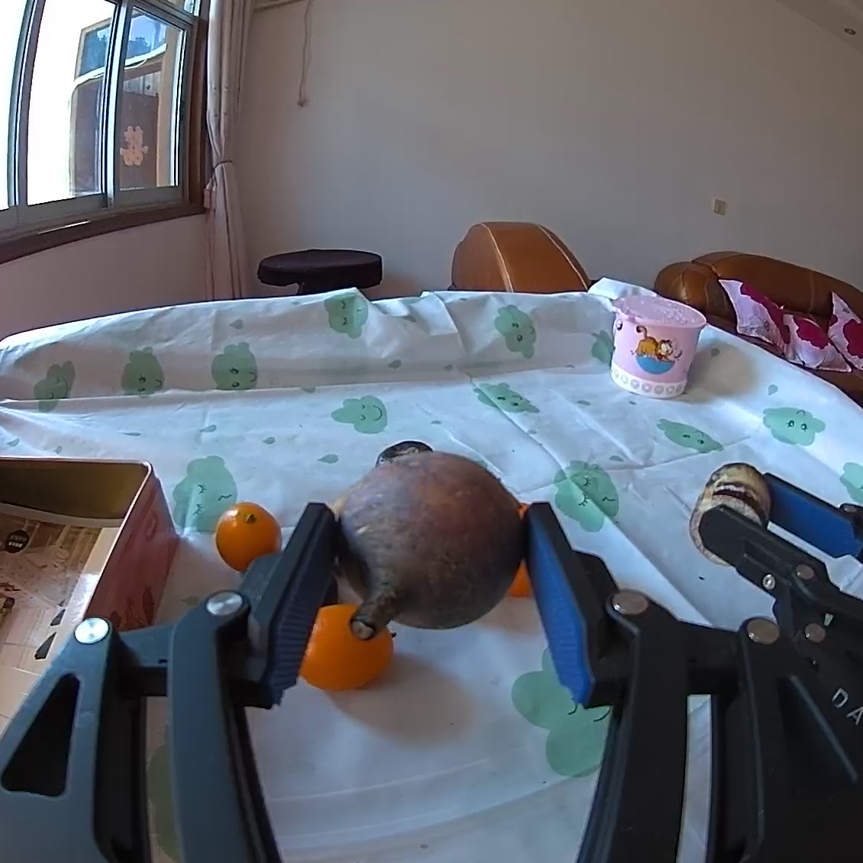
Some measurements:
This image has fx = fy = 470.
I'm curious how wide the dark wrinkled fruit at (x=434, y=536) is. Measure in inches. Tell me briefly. The breadth of the dark wrinkled fruit at (x=434, y=536) is about 2 in.
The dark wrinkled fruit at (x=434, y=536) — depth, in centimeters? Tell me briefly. The range from the camera to the dark wrinkled fruit at (x=434, y=536) is 10 cm.
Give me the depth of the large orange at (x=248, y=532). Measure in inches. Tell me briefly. The camera is separated from the large orange at (x=248, y=532) by 8 in.
